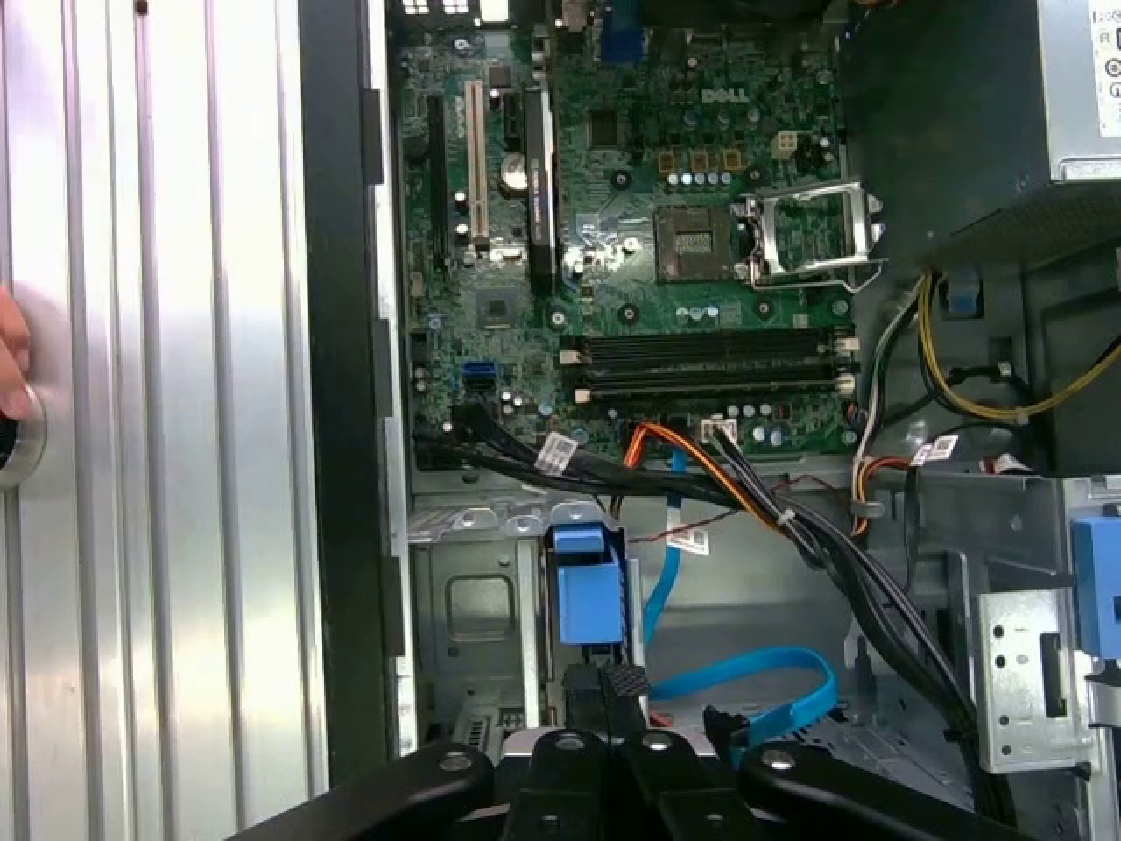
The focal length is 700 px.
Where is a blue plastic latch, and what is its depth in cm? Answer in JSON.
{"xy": [1095, 533], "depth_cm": 22.8}
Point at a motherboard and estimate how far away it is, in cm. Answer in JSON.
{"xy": [582, 176], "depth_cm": 38.4}
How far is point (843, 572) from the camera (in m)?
0.306
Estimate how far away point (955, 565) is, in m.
0.304
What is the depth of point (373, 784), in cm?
10.3
